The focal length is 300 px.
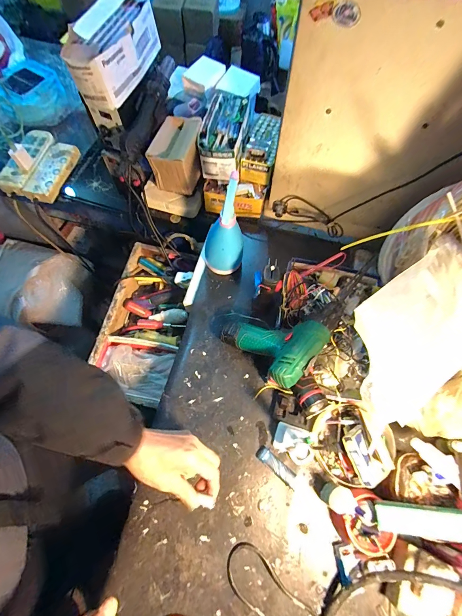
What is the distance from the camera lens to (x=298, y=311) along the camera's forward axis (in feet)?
2.005

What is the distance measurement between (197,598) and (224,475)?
0.171m

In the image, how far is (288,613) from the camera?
0.443 metres

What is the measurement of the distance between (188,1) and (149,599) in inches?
100.56

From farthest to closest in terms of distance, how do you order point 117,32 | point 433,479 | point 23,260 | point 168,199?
point 23,260
point 168,199
point 117,32
point 433,479

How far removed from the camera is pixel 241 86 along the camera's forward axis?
0.736 metres

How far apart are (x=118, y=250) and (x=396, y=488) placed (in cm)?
121.1

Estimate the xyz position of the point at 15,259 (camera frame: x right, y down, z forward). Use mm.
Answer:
(-755, -168, 1034)

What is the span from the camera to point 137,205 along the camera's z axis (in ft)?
2.331

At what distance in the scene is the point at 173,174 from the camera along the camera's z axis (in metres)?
0.613

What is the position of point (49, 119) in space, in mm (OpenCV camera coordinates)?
(-517, -535, 840)

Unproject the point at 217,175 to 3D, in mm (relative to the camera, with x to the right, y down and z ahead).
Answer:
(-30, -294, 654)

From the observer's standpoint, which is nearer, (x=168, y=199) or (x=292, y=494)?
(x=292, y=494)

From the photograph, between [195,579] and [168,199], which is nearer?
[195,579]

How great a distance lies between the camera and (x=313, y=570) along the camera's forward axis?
0.468m

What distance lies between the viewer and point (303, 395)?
47.5 centimetres

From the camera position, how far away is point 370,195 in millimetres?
600

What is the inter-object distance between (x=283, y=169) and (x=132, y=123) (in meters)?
0.325

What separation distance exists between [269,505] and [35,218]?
1.014 metres

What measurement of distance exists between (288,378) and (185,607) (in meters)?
0.378

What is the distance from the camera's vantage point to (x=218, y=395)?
22.14 inches

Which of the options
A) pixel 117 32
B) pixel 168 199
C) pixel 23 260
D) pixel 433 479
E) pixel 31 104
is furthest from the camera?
pixel 23 260

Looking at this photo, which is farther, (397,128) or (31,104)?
(31,104)
